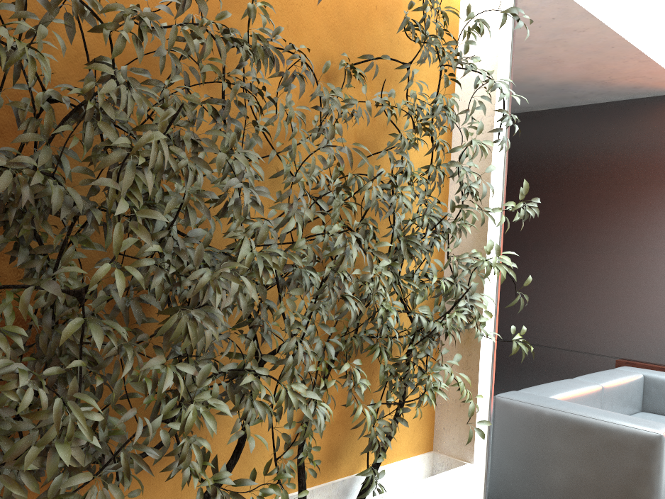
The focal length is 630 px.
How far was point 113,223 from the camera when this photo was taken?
5.74ft

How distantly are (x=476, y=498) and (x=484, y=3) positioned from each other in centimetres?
253

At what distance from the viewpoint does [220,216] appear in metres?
2.10

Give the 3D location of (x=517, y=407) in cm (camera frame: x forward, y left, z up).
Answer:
(349, -103, -88)

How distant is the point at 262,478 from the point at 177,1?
5.85ft

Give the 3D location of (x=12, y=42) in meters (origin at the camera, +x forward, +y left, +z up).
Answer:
(1.48, 0.75, 0.49)

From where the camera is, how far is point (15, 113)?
1.67 m

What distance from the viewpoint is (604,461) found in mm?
3126

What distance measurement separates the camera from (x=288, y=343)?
2.08 m

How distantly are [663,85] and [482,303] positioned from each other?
11.1 feet

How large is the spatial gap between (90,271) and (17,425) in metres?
0.51

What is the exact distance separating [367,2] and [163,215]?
1.63m

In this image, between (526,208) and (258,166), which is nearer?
(258,166)

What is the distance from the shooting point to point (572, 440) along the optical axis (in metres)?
3.25

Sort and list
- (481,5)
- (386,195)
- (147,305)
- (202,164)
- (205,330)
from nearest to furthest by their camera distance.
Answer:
(205,330), (202,164), (147,305), (386,195), (481,5)

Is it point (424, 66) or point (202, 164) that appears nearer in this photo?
point (202, 164)

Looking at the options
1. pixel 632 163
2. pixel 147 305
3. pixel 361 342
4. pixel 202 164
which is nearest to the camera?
pixel 202 164

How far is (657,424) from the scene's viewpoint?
310 cm

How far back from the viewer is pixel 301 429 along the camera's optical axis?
229 centimetres

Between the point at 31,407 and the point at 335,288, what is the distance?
0.96 metres

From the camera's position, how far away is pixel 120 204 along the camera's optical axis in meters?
1.47

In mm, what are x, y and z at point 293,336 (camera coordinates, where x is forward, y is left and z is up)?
(2148, 132, -296)

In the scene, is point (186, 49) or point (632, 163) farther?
point (632, 163)
